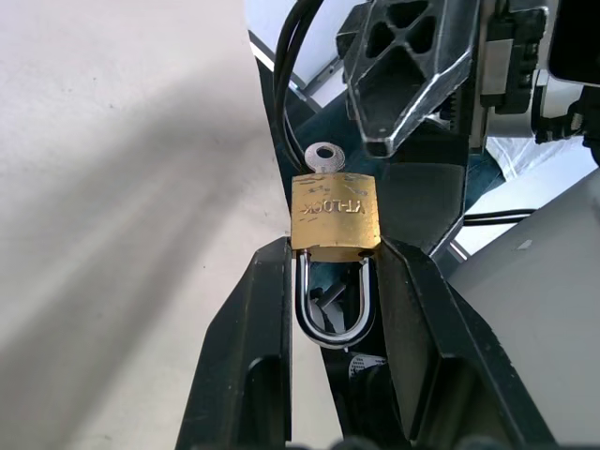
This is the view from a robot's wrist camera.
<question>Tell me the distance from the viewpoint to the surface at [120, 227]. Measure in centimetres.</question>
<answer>19.8 centimetres</answer>
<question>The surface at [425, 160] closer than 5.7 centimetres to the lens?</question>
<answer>no</answer>
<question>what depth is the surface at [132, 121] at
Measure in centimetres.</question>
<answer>24.6 centimetres</answer>
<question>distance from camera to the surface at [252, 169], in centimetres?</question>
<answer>32.1 centimetres</answer>
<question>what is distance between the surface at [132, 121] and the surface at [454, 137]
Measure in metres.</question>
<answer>0.206 metres</answer>
